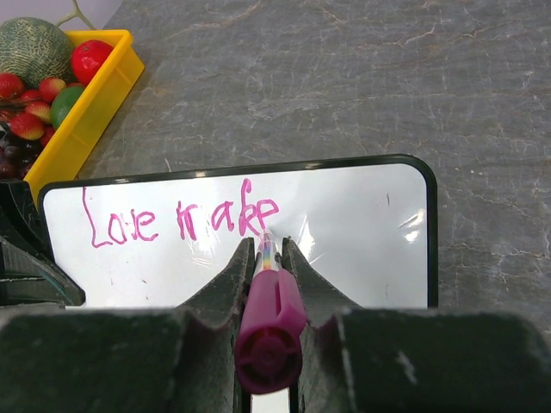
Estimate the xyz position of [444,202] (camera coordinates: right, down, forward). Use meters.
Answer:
(0.161, -0.004, 0.315)

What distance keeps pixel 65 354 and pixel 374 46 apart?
47.4cm

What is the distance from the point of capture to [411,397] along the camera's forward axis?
0.097 feet

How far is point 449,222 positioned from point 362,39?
0.895 feet

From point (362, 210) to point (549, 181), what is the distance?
0.696 ft

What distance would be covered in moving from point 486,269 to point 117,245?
0.989 feet

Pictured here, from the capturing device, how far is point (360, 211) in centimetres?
20.3

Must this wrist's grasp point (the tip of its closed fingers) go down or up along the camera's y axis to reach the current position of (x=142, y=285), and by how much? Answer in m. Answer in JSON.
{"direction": "down", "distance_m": 0.042}

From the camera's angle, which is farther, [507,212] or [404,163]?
[507,212]

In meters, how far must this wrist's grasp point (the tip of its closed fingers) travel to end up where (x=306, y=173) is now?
0.07

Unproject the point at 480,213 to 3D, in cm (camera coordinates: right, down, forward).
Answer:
(18.6, 0.6, 30.1)

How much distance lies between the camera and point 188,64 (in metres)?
0.53

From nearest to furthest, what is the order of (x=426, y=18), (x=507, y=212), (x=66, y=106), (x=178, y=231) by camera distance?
(x=178, y=231)
(x=507, y=212)
(x=426, y=18)
(x=66, y=106)

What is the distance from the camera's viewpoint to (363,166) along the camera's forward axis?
19.8 centimetres

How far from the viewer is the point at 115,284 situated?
0.27m

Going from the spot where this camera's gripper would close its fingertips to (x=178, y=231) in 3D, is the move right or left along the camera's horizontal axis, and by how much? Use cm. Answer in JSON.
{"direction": "left", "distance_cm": 6.6}

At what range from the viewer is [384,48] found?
1.373ft

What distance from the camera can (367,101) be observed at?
39.3 cm

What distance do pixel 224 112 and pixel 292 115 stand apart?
0.10 metres

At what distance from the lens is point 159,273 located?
253 mm

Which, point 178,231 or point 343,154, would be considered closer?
point 178,231

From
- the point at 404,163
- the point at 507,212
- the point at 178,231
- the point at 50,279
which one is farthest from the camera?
the point at 507,212

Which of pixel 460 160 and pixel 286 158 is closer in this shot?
pixel 460 160

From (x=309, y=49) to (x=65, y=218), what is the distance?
1.202 ft

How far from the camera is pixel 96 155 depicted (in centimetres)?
50.4

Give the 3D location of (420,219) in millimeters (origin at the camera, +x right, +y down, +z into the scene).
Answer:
(85, 7, 194)

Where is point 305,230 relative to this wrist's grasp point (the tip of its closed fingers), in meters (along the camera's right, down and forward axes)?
(0.022, -0.004, 0.065)
